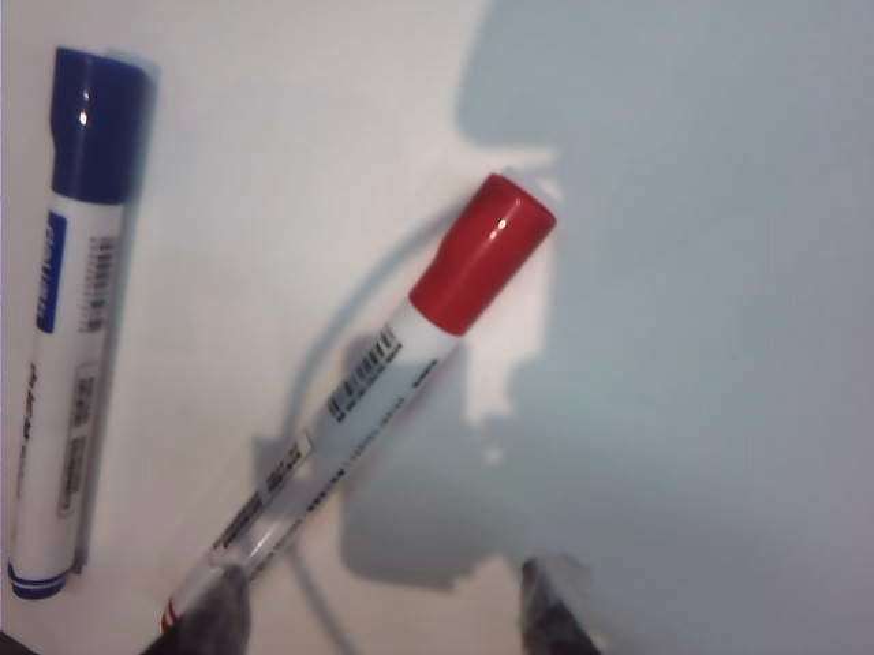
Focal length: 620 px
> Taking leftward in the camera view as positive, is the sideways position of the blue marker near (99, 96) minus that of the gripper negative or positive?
positive
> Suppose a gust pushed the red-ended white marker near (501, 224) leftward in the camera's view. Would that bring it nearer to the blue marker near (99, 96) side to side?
yes
